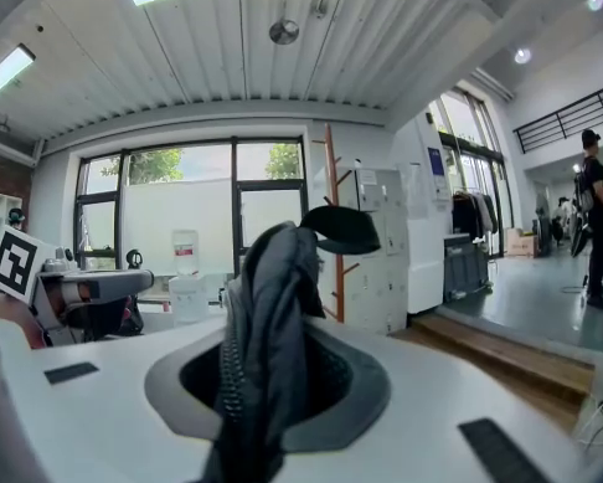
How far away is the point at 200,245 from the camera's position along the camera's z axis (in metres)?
2.141

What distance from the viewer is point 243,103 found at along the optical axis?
1837mm

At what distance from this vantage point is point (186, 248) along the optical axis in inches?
62.68

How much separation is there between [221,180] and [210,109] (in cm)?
90.5

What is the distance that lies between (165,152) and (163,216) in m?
0.929

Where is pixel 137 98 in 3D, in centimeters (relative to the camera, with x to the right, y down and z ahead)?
(-188.4, -164.4, 130.3)

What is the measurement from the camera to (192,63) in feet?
3.733

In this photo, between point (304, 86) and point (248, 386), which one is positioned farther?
point (304, 86)

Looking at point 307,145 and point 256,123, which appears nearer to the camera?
point 256,123

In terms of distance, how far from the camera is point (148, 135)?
1.679m

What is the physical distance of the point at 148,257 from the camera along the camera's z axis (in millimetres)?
1999

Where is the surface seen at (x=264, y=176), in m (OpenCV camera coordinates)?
(-0.474, -0.851, 2.339)

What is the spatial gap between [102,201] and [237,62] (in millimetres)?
2646

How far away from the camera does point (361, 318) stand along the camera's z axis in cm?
186.3

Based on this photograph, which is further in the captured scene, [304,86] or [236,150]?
[236,150]

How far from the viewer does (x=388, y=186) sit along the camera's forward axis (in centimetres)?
188.3

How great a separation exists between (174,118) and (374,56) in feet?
7.754
